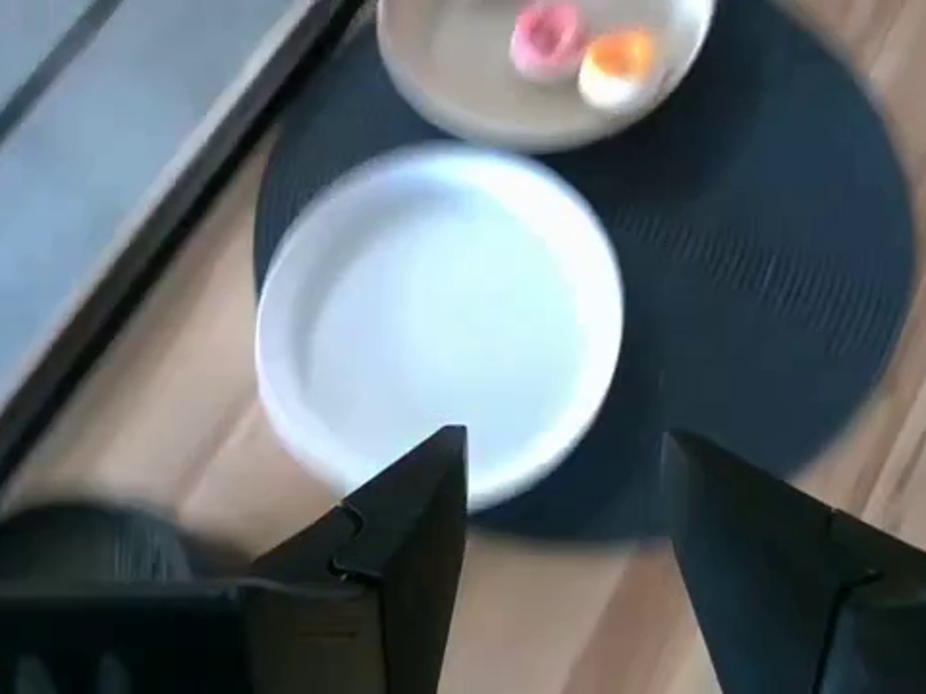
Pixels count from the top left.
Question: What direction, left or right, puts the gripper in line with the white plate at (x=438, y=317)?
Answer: left

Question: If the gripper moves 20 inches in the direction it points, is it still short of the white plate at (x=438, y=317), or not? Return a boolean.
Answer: False

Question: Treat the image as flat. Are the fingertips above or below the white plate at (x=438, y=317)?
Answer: Below

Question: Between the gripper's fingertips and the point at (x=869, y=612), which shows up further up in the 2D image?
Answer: The gripper's fingertips

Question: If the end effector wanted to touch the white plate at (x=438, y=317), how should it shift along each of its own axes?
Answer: 2.2 inches left, then 1.8 inches down, then 9.4 inches forward

